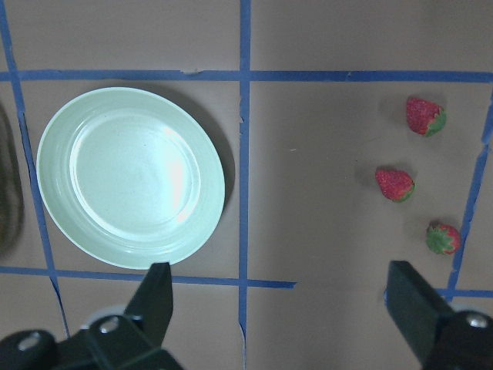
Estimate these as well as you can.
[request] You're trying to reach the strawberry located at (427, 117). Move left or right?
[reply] From what I can see, right.
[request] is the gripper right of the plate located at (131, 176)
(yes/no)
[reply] yes
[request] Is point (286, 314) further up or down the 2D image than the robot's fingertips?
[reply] In the 2D image, point (286, 314) appears further down.
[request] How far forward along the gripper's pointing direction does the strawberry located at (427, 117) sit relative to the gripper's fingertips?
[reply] Around 18.0 cm to go.
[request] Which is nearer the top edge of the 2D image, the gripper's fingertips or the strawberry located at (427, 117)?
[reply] The strawberry located at (427, 117) is closer to the top edge than the gripper's fingertips.
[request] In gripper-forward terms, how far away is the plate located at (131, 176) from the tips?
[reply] I'd say 22.9 cm.
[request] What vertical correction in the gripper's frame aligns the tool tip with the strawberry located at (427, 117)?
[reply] The gripper should go 6.3 cm up.
